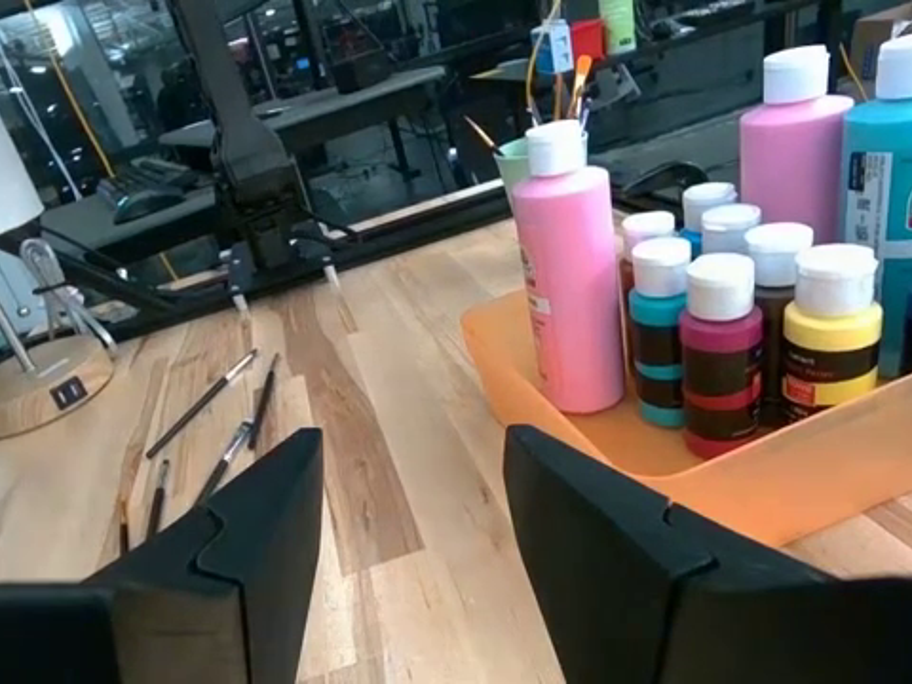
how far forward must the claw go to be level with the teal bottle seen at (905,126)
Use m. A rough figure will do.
0.19 metres in the pointing direction.
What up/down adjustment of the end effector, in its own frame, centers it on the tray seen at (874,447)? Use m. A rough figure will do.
The gripper should go 0.07 metres down.
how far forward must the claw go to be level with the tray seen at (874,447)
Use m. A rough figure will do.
0.11 metres in the pointing direction.
